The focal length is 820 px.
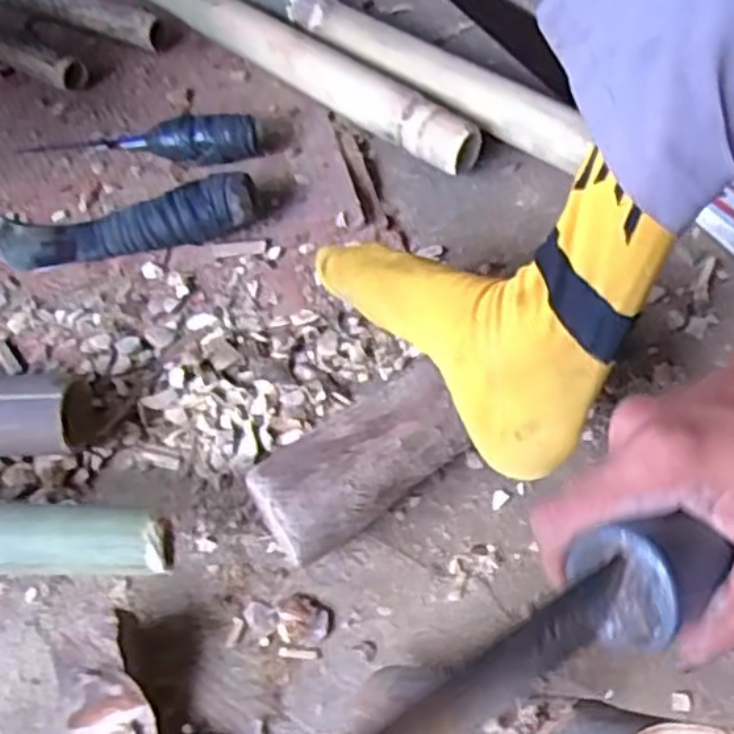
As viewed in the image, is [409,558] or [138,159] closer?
[409,558]

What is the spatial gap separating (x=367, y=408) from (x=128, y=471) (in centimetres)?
17.1

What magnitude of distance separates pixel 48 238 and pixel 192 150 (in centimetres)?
12.9

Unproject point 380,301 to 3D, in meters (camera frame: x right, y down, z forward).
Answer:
(0.009, -0.039, 0.503)

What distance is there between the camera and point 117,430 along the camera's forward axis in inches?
22.22

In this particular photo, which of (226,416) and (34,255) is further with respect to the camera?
(34,255)

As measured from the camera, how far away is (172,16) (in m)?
0.77

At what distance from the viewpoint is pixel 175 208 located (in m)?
0.63

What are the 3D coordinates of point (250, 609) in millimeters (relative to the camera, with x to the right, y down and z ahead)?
(-71, 149, 506)

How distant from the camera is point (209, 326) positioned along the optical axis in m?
0.61

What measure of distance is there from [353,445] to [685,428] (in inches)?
10.74

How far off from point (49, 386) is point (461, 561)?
0.28 m

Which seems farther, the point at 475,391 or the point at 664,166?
the point at 475,391

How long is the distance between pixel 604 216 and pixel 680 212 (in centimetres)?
3.8

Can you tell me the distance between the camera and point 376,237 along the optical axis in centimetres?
64.4

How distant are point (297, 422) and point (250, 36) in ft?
1.17

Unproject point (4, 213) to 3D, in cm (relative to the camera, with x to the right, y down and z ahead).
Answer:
(-27.9, -11.8, 67.4)

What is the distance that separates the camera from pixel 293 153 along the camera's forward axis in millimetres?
689

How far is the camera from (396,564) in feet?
1.70

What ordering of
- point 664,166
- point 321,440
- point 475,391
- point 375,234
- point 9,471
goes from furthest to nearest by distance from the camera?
point 375,234
point 9,471
point 321,440
point 475,391
point 664,166

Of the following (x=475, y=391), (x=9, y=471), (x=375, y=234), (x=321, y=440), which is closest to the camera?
(x=475, y=391)

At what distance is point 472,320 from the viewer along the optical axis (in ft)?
1.50

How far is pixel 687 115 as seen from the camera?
0.38 meters
